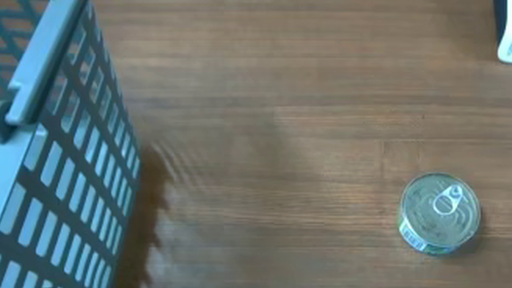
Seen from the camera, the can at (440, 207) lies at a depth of 484 millimetres.
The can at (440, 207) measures 76 millimetres across.
